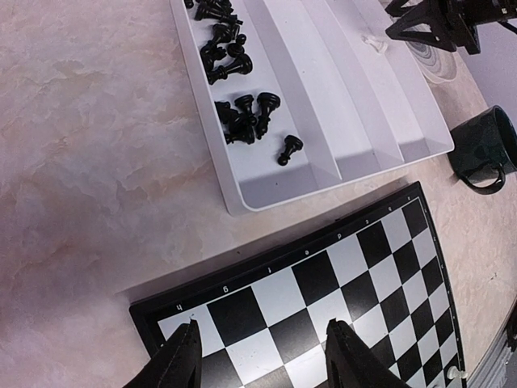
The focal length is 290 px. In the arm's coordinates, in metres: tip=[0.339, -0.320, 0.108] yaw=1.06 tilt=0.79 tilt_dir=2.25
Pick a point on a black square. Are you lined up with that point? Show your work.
Black square: at (236, 314)
Going straight down, the gripper lands at: (215, 308)
Gap right in the image ≈ 0.013 m
Gap up in the image ≈ -0.004 m
Image right, in the arm's axes = (cos(yaw), sin(yaw)) = (cos(1.06), sin(1.06)) = (0.489, 0.872)
Image up, in the arm's axes = (-sin(yaw), cos(yaw)) = (-0.872, 0.489)
Move = gap right × image right + gap up × image up = 0.013 × (0.489, 0.872) + (-0.004) × (-0.872, 0.489) = (0.010, 0.009) m
Goal = tip + move = (0.339, -0.320) + (0.010, 0.009) = (0.349, -0.311) m
Distance to move = √(0.010² + 0.009²) = 0.013 m
Lined up (within 0.02 m)? 0.013 < 0.02, so yes
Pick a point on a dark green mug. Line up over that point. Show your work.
Dark green mug: at (483, 155)
Going straight down, the gripper lands at: (215, 308)
Gap right in the image ≈ 0.304 m
Gap up in the image ≈ 0.136 m
Image right, in the arm's axes = (cos(yaw), sin(yaw)) = (cos(1.06), sin(1.06)) = (0.489, 0.872)
Image up, in the arm's axes = (-sin(yaw), cos(yaw)) = (-0.872, 0.489)
Move = gap right × image right + gap up × image up = 0.304 × (0.489, 0.872) + 0.136 × (-0.872, 0.489) = (0.030, 0.332) m
Goal = tip + move = (0.339, -0.320) + (0.030, 0.332) = (0.369, 0.012) m
Distance to move = √(0.030² + 0.332²) = 0.333 m
Lined up before moving (within 0.02 m)? 0.333 ≥ 0.02, so no
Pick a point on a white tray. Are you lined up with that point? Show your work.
White tray: at (359, 105)
Going straight down, the gripper lands at: (215, 308)
Gap right in the image ≈ 0.141 m
Gap up in the image ≈ 0.179 m
Image right, in the arm's axes = (cos(yaw), sin(yaw)) = (cos(1.06), sin(1.06)) = (0.489, 0.872)
Image up, in the arm's axes = (-sin(yaw), cos(yaw)) = (-0.872, 0.489)
Move = gap right × image right + gap up × image up = 0.141 × (0.489, 0.872) + 0.179 × (-0.872, 0.489) = (-0.087, 0.210) m
Goal = tip + move = (0.339, -0.320) + (-0.087, 0.210) = (0.252, -0.110) m
Distance to move = √((-0.087)² + 0.210²) = 0.227 m
Lined up (within 0.02 m)? 0.227 ≥ 0.02, so no
